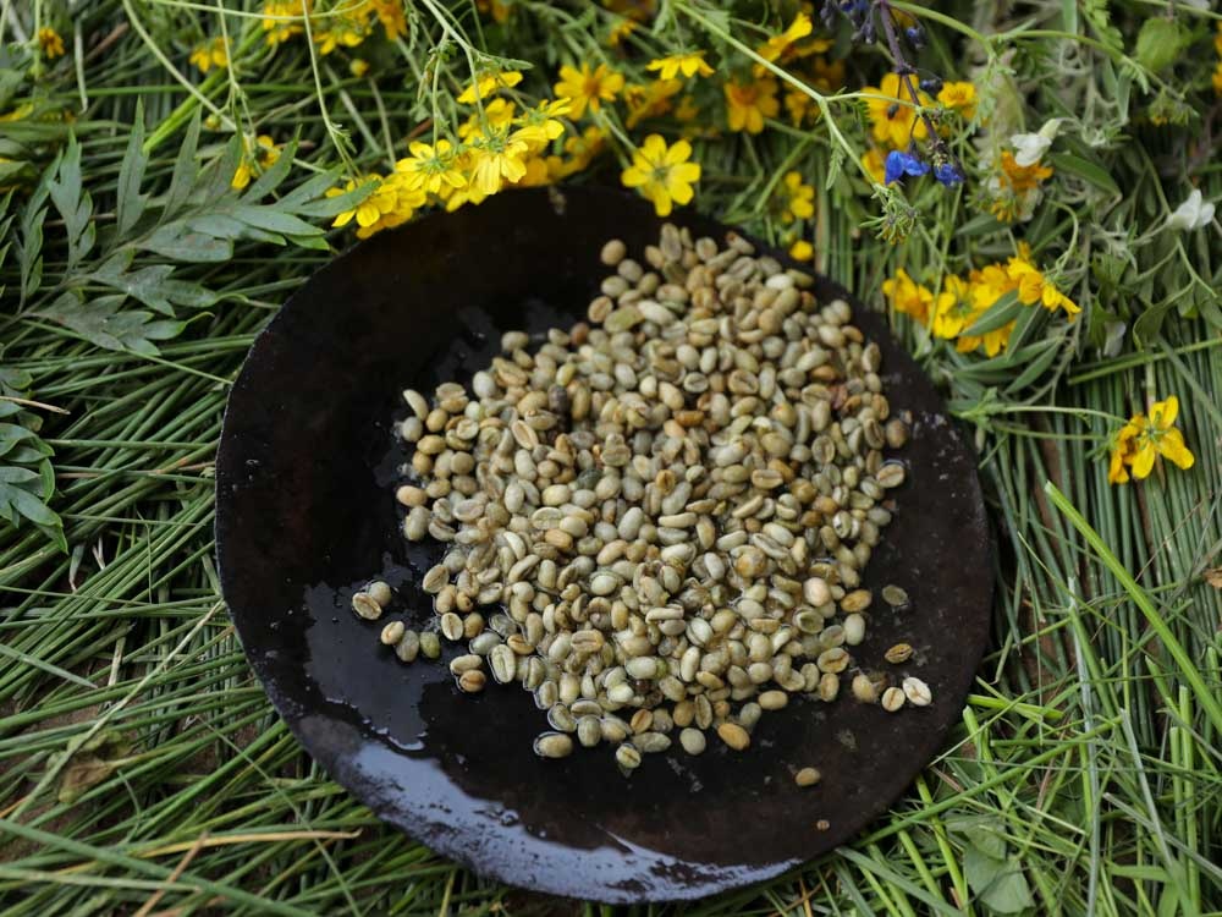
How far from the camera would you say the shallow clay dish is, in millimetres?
478
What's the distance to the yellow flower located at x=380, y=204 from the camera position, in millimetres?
501
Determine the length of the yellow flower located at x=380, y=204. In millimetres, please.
29
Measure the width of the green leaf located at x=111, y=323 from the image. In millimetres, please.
17
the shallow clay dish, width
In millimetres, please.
226
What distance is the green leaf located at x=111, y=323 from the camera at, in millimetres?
510
